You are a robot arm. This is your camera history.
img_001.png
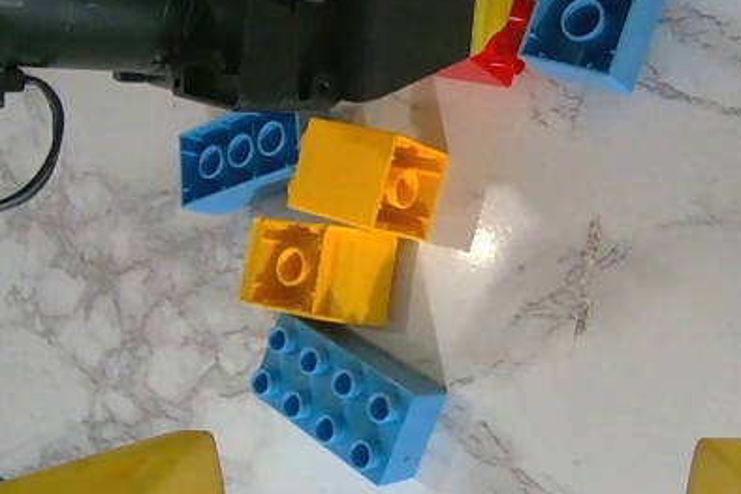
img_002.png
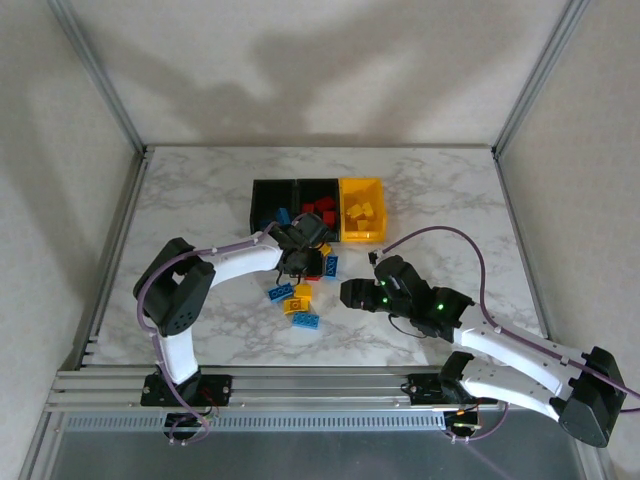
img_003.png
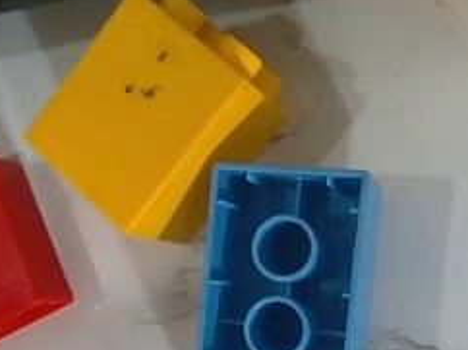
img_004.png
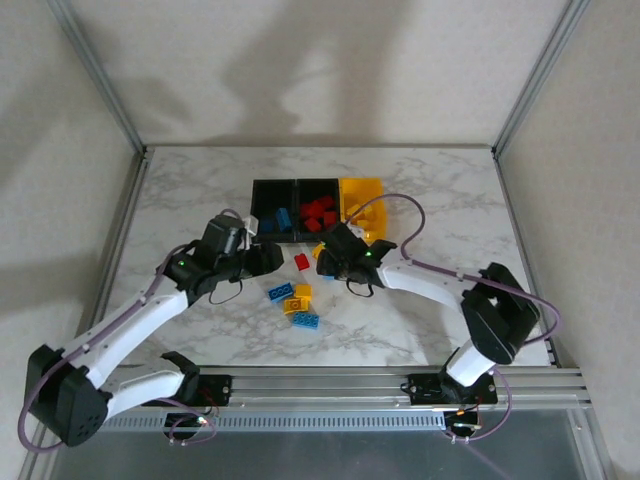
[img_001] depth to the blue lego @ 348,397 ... 9.1 inches
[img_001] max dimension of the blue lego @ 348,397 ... 2.5 inches
